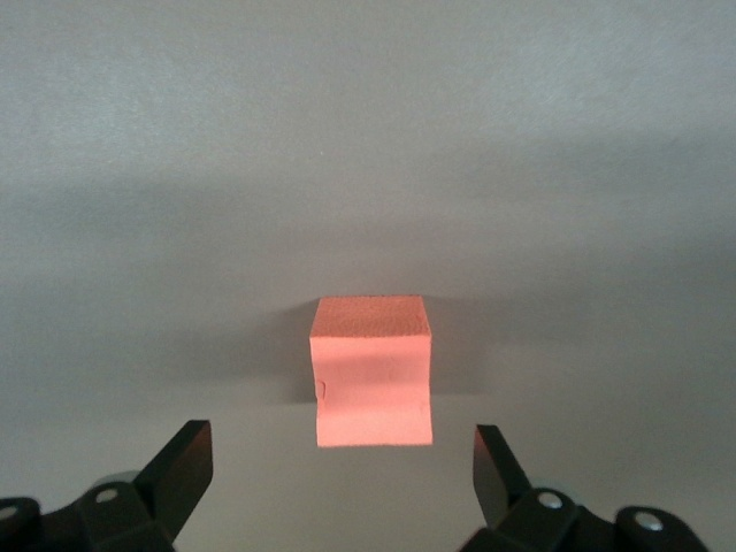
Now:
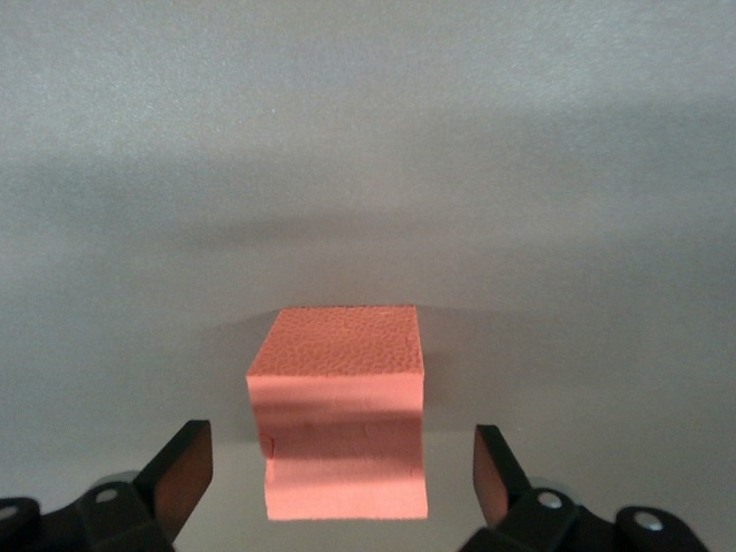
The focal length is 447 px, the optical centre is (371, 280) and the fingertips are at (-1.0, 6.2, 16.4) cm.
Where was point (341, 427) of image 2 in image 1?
[373, 374]
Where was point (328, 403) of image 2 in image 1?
[365, 356]
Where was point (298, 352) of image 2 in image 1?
[341, 324]
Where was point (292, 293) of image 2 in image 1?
[329, 286]
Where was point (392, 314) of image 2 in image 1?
[405, 301]
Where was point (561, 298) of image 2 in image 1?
[531, 289]
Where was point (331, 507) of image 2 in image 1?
[364, 436]
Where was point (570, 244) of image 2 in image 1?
[541, 248]
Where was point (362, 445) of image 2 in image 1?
[388, 388]
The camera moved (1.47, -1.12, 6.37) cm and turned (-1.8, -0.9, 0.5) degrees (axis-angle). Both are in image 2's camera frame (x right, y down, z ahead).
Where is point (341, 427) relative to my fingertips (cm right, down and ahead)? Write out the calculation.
Match in image 1: (373, 374)
Lens distortion: small
Corrected for the turn = (373, 374) rotated by (1.8, 0.9, -0.5) degrees = (381, 359)
Disparity in y = 359 - 427 = -68 px
Pixels from centre = 359 - 280 = 79 px
Depth = (focal length · move down - pixels from centre · move ahead) / disparity = (447 · (-1.12) - 79 · 6.37) / (-68) = (-500.64 - 503.23) / (-68) = -1003.87 / (-68) = 14.8 cm
Right of the camera = (x - centre x) · depth / focal length = (341 - 371) · 14.8 / 447 = -1.0 cm
Down from the camera = (y - centre y) · depth / focal length = (427 - 280) · 14.8 / 447 = 4.9 cm
Offset = (right, down, depth) - fingertips = (-1.0, 4.9, 14.8) - (-1.0, 6.2, 16.4) = (0.0, -1.3, -1.6) cm
Would closing now pinch that exact spot? maybe
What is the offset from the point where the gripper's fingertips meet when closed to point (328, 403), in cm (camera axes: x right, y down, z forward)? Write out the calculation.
Match in image 1: (365, 356)
Lens distortion: small
Corrected for the turn = (365, 356) rotated by (1.8, 0.9, -0.5) degrees = (373, 342)
Disparity in y = 342 - 403 = -61 px
Pixels from centre = 342 - 280 = 62 px
Depth = (focal length · move down - pixels from centre · move ahead) / disparity = (447 · (-1.12) - 62 · 6.37) / (-61) = (-500.64 - 394.94) / (-61) = -895.58 / (-61) = 14.7 cm
Right of the camera = (x - centre x) · depth / focal length = (328 - 371) · 14.7 / 447 = -1.4 cm
Down from the camera = (y - centre y) · depth / focal length = (403 - 280) · 14.7 / 447 = 4.0 cm
Offset = (right, down, depth) - fingertips = (-1.4, 4.0, 14.7) - (-1.0, 6.2, 16.4) = (-0.4, -2.2, -1.7) cm
Would closing now pinch that exact spot? no
